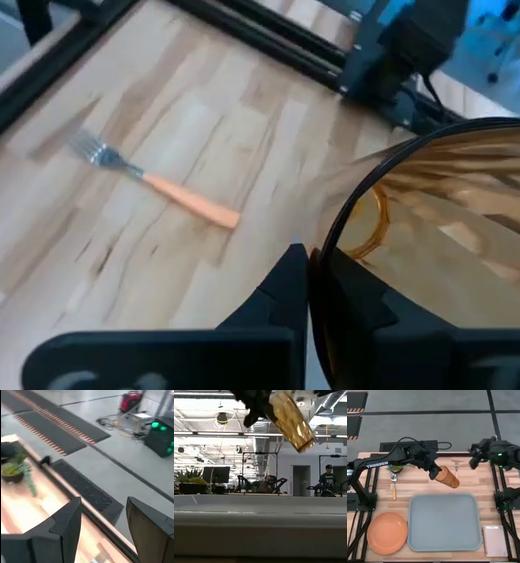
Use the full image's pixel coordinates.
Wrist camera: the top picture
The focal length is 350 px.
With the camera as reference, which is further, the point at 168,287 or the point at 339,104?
the point at 339,104

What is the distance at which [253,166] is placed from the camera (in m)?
0.432

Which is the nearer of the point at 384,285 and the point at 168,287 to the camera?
the point at 384,285

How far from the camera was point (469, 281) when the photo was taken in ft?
0.445

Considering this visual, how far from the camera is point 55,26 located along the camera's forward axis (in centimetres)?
43.6

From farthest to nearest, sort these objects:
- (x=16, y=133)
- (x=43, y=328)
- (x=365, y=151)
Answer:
1. (x=365, y=151)
2. (x=16, y=133)
3. (x=43, y=328)

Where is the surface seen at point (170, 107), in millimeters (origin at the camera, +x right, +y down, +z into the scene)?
(-108, -107, 436)

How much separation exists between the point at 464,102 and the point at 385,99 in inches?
8.45

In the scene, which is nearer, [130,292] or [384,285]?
[384,285]

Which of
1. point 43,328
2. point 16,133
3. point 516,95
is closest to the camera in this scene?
point 43,328

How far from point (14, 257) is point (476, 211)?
0.355 meters

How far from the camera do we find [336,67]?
54.1 cm

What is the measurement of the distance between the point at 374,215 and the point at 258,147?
304 millimetres

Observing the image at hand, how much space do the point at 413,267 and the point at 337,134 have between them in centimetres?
37.5

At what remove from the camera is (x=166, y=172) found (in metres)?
0.395

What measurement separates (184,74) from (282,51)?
0.505 feet

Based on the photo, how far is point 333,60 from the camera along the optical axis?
1.797 feet

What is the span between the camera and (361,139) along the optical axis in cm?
50.9

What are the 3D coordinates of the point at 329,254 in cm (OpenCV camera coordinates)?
(1.8, 1.6, 9.2)

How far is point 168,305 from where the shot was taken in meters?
0.335

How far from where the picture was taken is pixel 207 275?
0.358 metres

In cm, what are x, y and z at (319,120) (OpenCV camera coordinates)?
(8.6, -10.6, 50.1)

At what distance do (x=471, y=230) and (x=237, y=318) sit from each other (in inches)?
4.74
